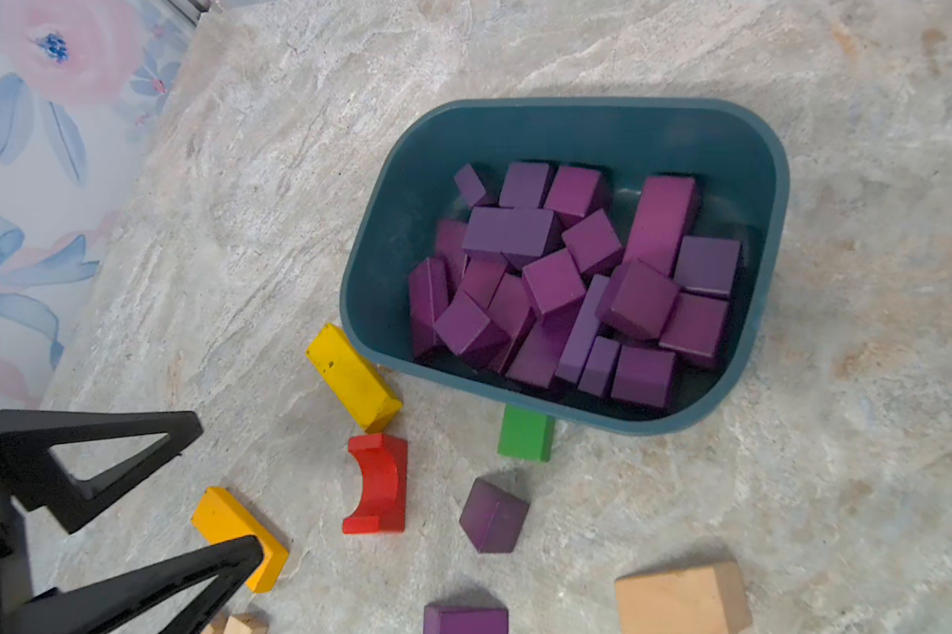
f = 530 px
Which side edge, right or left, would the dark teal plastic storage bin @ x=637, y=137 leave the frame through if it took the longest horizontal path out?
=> Left.
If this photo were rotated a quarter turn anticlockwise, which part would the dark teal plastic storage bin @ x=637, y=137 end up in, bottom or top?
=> Top.
